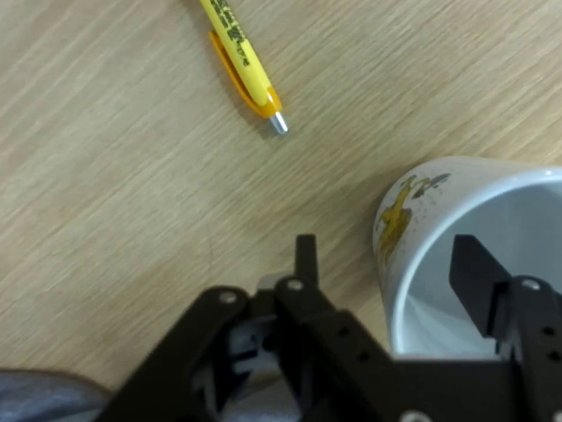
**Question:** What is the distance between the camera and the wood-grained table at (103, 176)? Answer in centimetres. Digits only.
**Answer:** 20.9

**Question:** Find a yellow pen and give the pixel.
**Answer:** (243, 65)

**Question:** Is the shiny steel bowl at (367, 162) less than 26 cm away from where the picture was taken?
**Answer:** Not in the image

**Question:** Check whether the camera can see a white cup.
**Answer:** Yes

